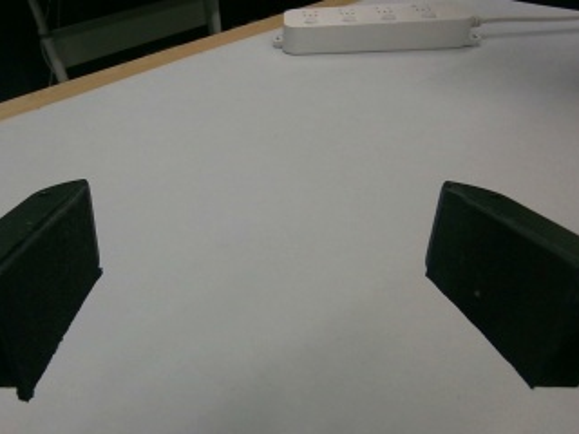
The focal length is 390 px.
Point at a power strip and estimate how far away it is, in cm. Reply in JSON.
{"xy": [397, 26], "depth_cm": 42.5}
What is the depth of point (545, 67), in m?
0.39
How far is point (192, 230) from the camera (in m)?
0.26
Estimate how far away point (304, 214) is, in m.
0.26
